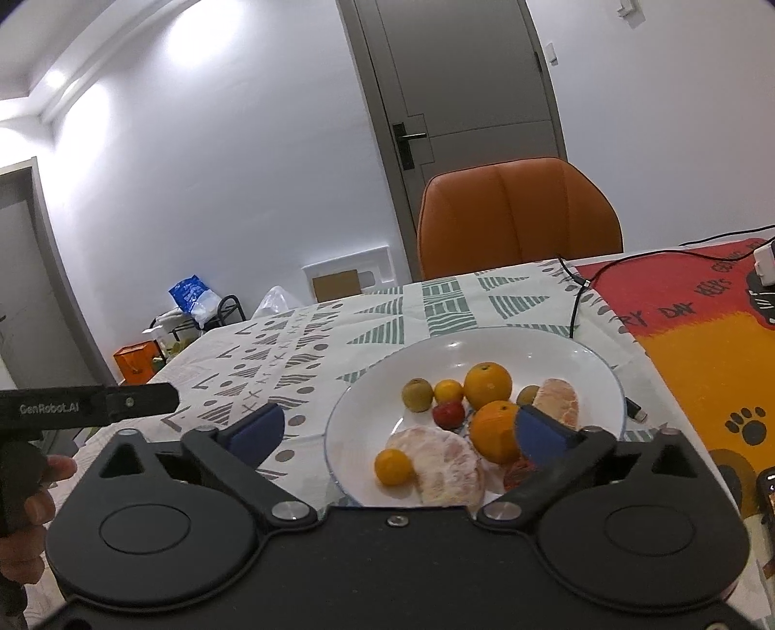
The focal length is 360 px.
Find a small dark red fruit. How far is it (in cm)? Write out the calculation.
Pixel: (450, 414)
Edge pixels: (434, 420), (464, 412)
Span in pixels = sqrt((464 - 434)^2 + (420 - 412)^2) = 31 px
Actual span ≈ 2.3 cm
Depth = focal length * actual span / span in pixels = 360 * 2.3 / 31 = 26.7 cm
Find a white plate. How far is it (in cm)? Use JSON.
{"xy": [369, 412], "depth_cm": 27.6}
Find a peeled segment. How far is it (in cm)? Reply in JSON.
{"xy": [445, 462], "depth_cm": 21.1}
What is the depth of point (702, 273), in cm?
37.8
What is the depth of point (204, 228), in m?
1.764
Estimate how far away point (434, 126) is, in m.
1.493
